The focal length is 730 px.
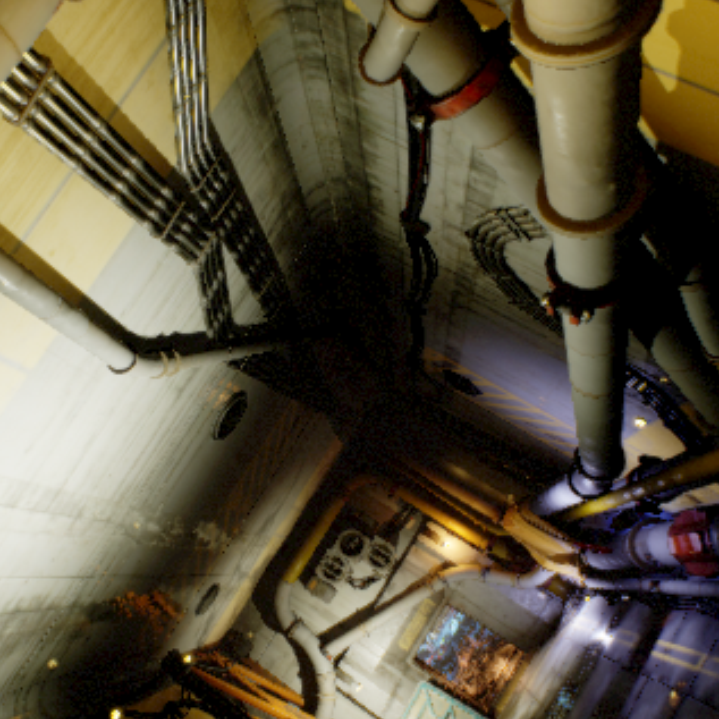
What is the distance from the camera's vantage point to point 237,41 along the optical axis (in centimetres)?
626

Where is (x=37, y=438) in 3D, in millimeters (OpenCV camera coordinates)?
(-3037, 749, 6467)

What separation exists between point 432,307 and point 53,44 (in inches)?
307

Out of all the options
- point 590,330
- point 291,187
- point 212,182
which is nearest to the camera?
point 590,330

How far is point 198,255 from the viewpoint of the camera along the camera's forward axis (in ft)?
23.7

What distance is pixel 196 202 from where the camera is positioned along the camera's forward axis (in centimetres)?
696

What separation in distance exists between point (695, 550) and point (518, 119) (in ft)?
24.3

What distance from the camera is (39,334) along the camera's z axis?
5.74 metres

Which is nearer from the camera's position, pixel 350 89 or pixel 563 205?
pixel 563 205

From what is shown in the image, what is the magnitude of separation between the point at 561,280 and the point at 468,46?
68.8 inches

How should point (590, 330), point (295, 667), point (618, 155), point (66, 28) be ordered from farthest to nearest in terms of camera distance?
point (295, 667)
point (590, 330)
point (66, 28)
point (618, 155)

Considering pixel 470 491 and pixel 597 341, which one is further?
pixel 470 491

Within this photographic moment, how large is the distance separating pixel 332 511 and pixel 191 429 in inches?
436

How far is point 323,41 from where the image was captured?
676cm

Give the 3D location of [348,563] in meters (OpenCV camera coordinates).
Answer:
(-0.41, 5.69, 19.95)

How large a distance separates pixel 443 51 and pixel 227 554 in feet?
41.6

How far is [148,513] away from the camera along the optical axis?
9961 millimetres

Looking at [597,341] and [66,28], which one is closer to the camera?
[66,28]

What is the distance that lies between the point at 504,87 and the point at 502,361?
7.25 m

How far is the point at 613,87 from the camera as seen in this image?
369cm

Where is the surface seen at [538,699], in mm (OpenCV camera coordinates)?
(3833, 7499, 16119)

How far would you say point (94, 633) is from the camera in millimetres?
10465

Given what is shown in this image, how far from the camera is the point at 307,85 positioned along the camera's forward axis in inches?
292
